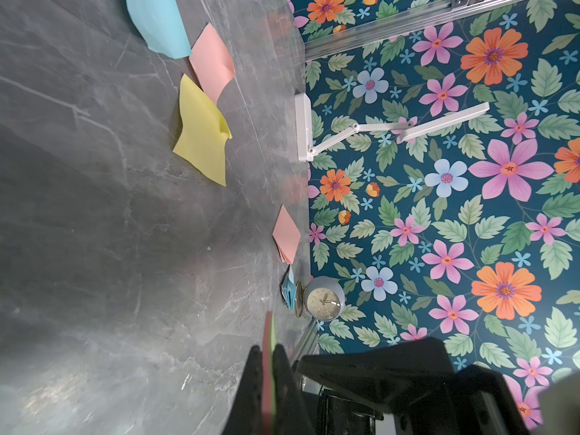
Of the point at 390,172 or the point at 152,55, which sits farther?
the point at 390,172

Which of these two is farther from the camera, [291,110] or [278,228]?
[291,110]

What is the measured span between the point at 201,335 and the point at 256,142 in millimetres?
255

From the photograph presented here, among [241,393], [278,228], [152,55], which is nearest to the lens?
[241,393]

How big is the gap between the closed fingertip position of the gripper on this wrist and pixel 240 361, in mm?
239

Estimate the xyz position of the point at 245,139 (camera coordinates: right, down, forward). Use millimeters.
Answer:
(-62, -100, 330)

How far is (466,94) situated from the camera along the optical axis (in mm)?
621

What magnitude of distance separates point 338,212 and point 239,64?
482 mm

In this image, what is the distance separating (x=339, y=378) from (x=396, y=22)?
30.81 inches

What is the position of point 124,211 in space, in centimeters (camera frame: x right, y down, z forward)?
(-11.3, -0.4, 15.7)

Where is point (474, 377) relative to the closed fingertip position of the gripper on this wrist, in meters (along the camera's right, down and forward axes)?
(0.106, 0.029, 0.043)

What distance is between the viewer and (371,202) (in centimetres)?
69.1

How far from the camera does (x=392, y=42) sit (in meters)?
0.668

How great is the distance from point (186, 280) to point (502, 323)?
726mm

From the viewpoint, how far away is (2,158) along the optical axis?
0.330 ft

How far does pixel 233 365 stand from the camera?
0.280 meters

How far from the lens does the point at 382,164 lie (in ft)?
2.235

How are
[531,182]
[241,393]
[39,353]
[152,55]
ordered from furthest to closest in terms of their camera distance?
1. [531,182]
2. [152,55]
3. [39,353]
4. [241,393]

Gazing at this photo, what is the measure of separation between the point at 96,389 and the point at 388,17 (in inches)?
33.41

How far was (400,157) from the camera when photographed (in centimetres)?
66.8

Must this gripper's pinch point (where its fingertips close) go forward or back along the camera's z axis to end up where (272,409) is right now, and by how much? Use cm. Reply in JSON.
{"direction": "back", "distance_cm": 3.0}

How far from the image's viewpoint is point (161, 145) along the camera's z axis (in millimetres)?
189

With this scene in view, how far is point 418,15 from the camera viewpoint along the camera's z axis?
63.1 cm

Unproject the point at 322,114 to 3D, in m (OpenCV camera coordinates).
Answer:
(0.092, -0.286, 0.730)

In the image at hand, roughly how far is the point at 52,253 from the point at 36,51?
9.7 centimetres

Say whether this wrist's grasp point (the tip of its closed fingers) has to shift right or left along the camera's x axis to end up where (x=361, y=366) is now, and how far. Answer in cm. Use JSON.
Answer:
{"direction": "right", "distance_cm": 5.1}

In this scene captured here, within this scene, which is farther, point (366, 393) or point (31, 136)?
point (366, 393)
